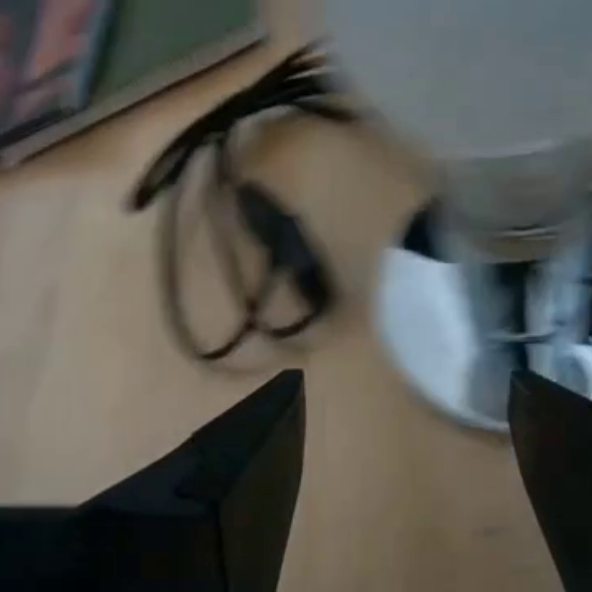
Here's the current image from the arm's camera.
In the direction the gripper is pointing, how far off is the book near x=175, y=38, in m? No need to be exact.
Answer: About 0.24m, forward only.
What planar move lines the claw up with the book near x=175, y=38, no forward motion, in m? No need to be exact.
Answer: 0.12m left and 0.09m up in the tool frame.
